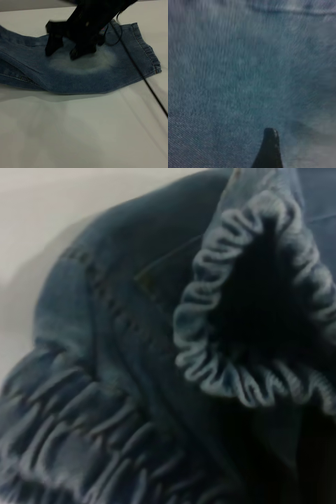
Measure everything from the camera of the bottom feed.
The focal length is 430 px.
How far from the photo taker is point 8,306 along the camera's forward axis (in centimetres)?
22.9

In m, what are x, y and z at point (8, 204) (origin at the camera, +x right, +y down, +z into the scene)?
(-0.082, -0.068, 0.228)

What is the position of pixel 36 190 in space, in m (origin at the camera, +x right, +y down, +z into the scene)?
(-0.070, -0.078, 0.234)

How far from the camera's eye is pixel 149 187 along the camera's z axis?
0.27 meters

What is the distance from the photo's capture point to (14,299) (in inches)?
9.08

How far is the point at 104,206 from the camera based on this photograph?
0.25 m

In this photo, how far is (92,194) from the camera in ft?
0.81

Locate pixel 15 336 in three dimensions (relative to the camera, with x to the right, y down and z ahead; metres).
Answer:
(-0.080, 0.001, 0.231)

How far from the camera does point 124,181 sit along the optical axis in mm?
257

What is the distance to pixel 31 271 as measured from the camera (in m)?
0.23

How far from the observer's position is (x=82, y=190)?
24.5cm

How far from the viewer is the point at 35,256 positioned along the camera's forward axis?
23.5cm
